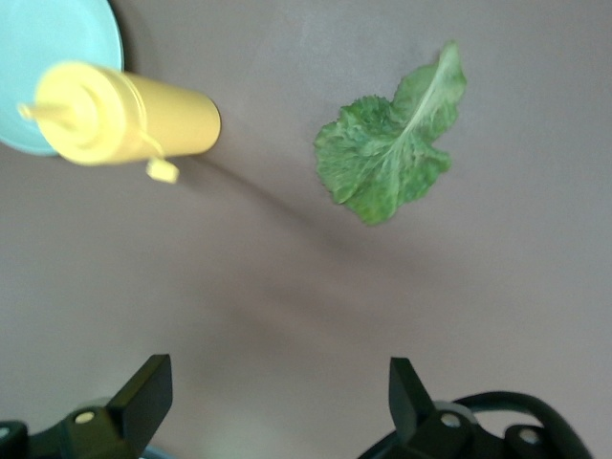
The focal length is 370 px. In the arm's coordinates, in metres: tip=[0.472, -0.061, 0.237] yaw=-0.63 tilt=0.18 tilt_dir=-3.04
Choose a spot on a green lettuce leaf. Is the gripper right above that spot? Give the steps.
Green lettuce leaf: pixel (379, 163)
Where the gripper would land: (325, 234)
Error right in the picture ≈ 0.053 m
Error up in the picture ≈ 0.076 m
Picture right, in the arm's axes = (cos(yaw), sin(yaw)) = (cos(-0.63), sin(-0.63)) = (0.808, -0.589)
Picture up, in the arm's axes = (-sin(yaw), cos(yaw)) = (0.589, 0.808)
Move = error right × picture right + error up × picture up = 0.053 × (0.808, -0.589) + 0.076 × (0.589, 0.808) = (0.088, 0.030) m
Goal = tip + move = (0.472, -0.061) + (0.088, 0.030) = (0.560, -0.031) m
Distance to move = √(0.088² + 0.030²) = 0.093 m
Lined up (within 0.02 m)? 0.093 ≥ 0.02, so no
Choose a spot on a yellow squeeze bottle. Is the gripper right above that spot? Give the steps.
Yellow squeeze bottle: pixel (100, 115)
Where the gripper would land: (325, 234)
Error right in the picture ≈ -0.124 m
Error up in the picture ≈ 0.115 m
Picture right, in the arm's axes = (cos(yaw), sin(yaw)) = (cos(-0.63), sin(-0.63)) = (0.808, -0.589)
Picture up, in the arm's axes = (-sin(yaw), cos(yaw)) = (0.589, 0.808)
Move = error right × picture right + error up × picture up = -0.124 × (0.808, -0.589) + 0.115 × (0.589, 0.808) = (-0.032, 0.166) m
Goal = tip + move = (0.472, -0.061) + (-0.032, 0.166) = (0.440, 0.105) m
Distance to move = √((-0.032)² + 0.166²) = 0.169 m
Lined up (within 0.02 m)? 0.169 ≥ 0.02, so no
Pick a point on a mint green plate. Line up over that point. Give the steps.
Mint green plate: pixel (43, 32)
Where the gripper would land: (325, 234)
Error right in the picture ≈ -0.291 m
Error up in the picture ≈ 0.211 m
Picture right, in the arm's axes = (cos(yaw), sin(yaw)) = (cos(-0.63), sin(-0.63)) = (0.808, -0.589)
Picture up, in the arm's axes = (-sin(yaw), cos(yaw)) = (0.589, 0.808)
Move = error right × picture right + error up × picture up = -0.291 × (0.808, -0.589) + 0.211 × (0.589, 0.808) = (-0.111, 0.342) m
Goal = tip + move = (0.472, -0.061) + (-0.111, 0.342) = (0.361, 0.281) m
Distance to move = √((-0.111)² + 0.342²) = 0.360 m
Lined up to begin with (within 0.02 m)? 0.360 ≥ 0.02, so no
